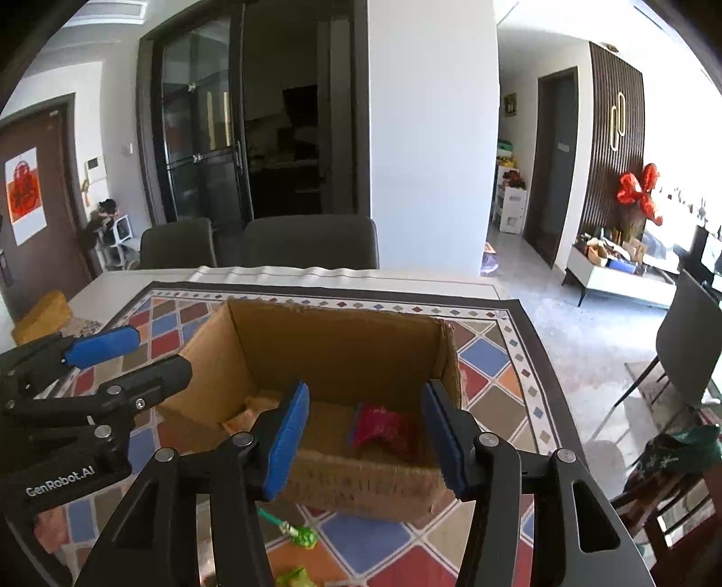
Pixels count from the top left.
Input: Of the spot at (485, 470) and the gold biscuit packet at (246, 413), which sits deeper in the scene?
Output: The gold biscuit packet at (246, 413).
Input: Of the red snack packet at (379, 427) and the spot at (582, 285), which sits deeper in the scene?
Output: The spot at (582, 285).
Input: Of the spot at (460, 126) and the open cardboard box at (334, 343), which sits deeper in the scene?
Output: The spot at (460, 126).
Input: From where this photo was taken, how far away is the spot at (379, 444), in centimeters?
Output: 28.8 cm.
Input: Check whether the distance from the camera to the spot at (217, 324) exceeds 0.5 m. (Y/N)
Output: N.
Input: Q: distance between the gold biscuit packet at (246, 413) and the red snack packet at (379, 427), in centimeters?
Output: 14.6 cm.
